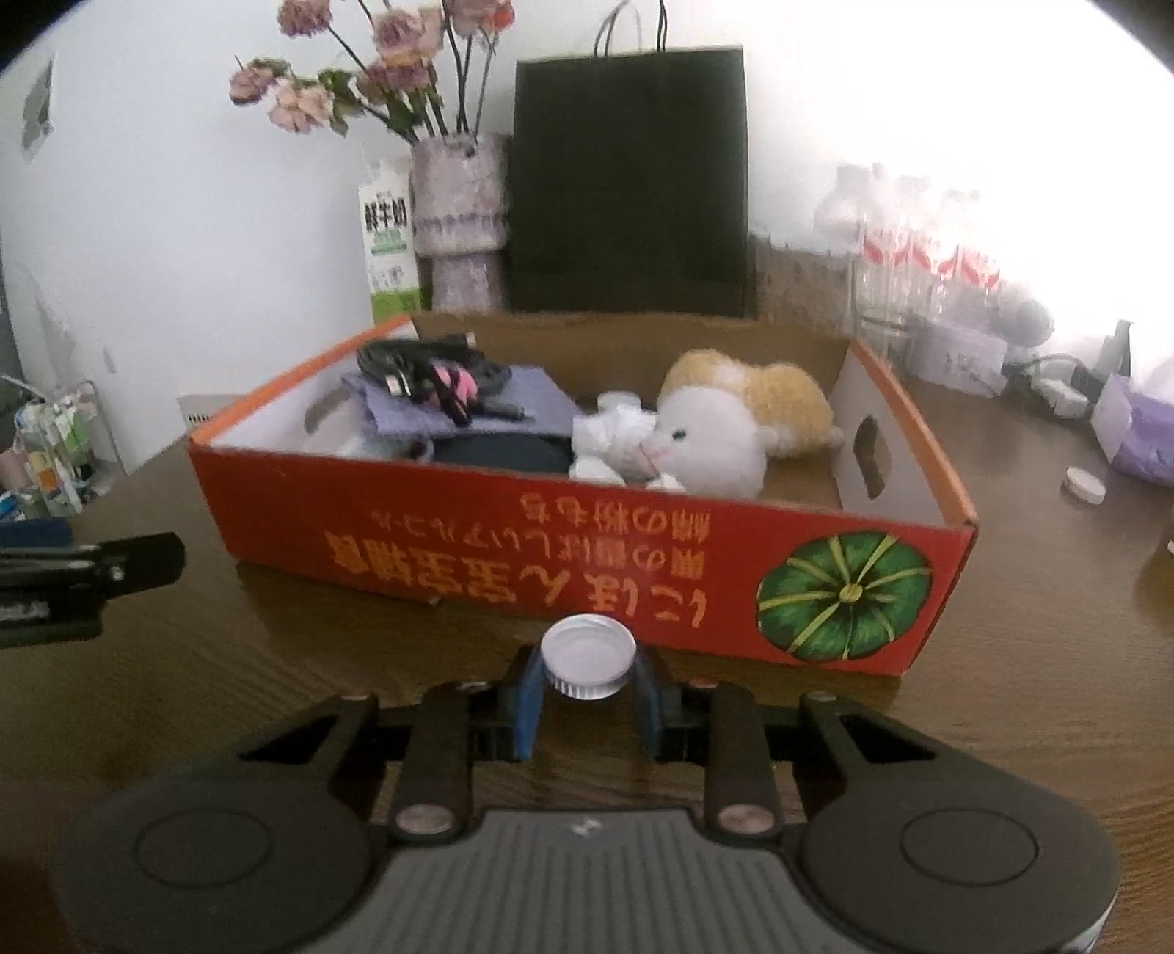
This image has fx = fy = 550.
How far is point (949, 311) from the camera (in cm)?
48.4
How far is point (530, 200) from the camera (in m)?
0.522
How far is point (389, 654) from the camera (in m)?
0.204
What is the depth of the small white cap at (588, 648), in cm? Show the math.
Actual size ≈ 2.4 cm
Edges: (588, 614), (588, 699)
Apparent size = 699 - 614 = 85 px
Distance = focal length * actual size / apparent size = 550 * 2.4 / 85 = 15.5 cm
